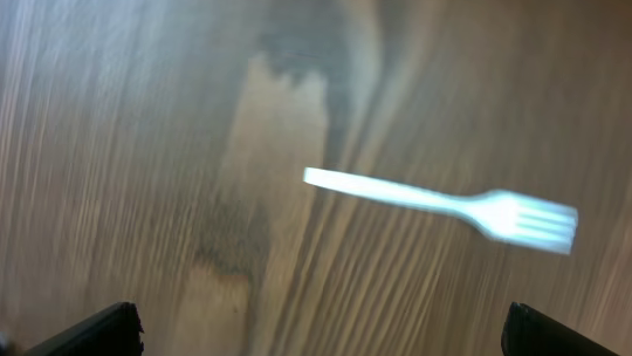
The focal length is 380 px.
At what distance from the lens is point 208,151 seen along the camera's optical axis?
0.735ft

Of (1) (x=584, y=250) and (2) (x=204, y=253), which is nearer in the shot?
(2) (x=204, y=253)

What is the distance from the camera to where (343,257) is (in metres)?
0.24

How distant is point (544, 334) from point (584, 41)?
254mm

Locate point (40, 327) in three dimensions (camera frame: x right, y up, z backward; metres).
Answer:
(-0.159, -0.086, -0.217)

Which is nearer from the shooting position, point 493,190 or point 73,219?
point 73,219

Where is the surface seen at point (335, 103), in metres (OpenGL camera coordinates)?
(0.012, 0.045, -0.232)

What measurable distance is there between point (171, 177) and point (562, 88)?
10.17 inches

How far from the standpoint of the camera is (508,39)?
0.803 feet

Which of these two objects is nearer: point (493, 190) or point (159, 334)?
point (159, 334)

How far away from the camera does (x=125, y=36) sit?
214 mm

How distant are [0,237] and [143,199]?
0.259 ft

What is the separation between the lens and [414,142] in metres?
0.24

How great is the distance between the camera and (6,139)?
0.687 feet

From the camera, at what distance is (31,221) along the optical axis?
214mm

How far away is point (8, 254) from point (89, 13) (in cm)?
14.1

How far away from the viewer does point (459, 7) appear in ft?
0.79

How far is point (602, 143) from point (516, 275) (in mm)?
110

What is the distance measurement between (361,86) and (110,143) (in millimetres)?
149

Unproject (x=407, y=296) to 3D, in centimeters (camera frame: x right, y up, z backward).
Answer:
(6.0, -7.8, -24.5)

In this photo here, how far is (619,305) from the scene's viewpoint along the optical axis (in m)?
0.27
